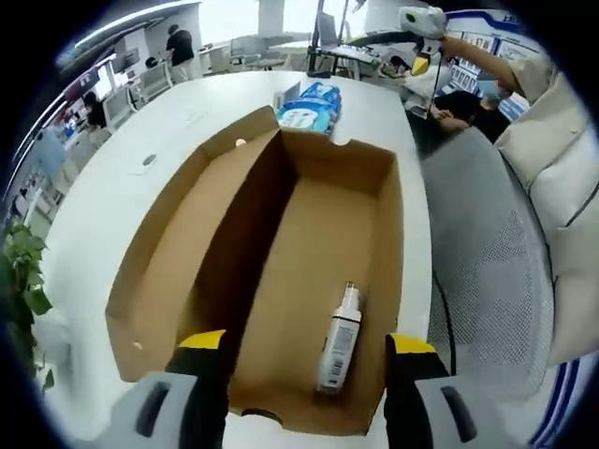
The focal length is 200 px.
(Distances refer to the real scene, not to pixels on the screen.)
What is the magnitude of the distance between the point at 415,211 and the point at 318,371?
0.884 ft

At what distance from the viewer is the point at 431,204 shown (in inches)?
12.81

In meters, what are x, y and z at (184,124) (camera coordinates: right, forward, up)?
(-0.338, 0.384, 0.326)

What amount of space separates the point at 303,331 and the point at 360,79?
2214mm

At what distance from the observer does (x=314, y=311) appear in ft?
0.683

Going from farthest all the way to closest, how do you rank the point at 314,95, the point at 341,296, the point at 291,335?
the point at 314,95 > the point at 341,296 > the point at 291,335

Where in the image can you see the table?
(112, 187)

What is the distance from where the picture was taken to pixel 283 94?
34.8 centimetres

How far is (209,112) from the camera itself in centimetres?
40.9

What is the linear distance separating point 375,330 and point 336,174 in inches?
8.24

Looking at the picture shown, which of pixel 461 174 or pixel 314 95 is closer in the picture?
pixel 461 174

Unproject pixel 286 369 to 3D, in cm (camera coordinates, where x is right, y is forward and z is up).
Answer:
(-2.3, 17.8, -13.3)

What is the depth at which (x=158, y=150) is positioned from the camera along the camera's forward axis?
33.5cm

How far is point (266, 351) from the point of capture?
18.6 centimetres

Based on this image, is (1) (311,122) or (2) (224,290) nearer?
(2) (224,290)

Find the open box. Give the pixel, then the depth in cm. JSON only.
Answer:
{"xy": [281, 281], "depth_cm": 22.2}

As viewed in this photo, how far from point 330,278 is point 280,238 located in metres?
0.080

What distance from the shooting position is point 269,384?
0.168 meters

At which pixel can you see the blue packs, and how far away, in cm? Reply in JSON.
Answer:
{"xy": [309, 105], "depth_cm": 34.1}

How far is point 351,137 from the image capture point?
36.2 cm
